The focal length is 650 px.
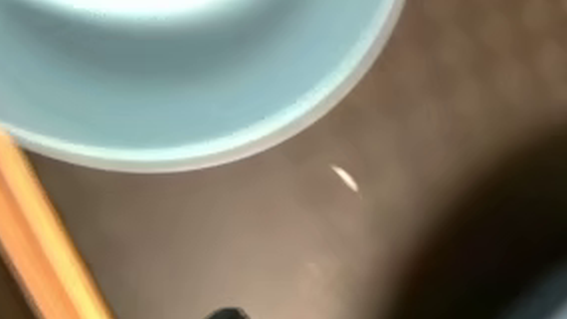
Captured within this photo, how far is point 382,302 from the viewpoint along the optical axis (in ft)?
0.736

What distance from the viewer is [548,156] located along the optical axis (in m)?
0.228

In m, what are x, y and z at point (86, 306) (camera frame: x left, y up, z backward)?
(0.054, -0.041, -0.203)

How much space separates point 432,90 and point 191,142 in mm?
91

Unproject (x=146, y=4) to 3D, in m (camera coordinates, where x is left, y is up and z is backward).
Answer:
(0.038, 0.044, -0.193)

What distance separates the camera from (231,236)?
0.688 feet

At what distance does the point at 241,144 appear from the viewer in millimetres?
159

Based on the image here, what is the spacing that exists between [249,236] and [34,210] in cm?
5.9

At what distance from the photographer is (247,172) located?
0.207m

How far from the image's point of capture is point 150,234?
205 mm

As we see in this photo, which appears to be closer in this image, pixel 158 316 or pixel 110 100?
pixel 110 100

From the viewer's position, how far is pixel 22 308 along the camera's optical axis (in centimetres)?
20.2

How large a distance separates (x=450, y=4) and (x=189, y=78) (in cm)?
8.9

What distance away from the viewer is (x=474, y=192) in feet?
0.735

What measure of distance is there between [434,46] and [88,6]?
0.105 meters

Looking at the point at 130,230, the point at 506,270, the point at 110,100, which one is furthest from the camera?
the point at 506,270

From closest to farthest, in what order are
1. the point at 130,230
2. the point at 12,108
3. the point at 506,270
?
the point at 12,108
the point at 130,230
the point at 506,270

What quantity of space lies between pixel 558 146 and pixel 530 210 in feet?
0.086

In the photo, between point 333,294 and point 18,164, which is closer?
point 18,164

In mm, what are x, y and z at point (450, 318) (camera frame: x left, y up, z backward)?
(-60, -57, -231)

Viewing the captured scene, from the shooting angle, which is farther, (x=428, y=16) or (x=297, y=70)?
(x=428, y=16)

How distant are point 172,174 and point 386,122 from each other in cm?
6.9

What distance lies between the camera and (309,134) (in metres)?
0.209
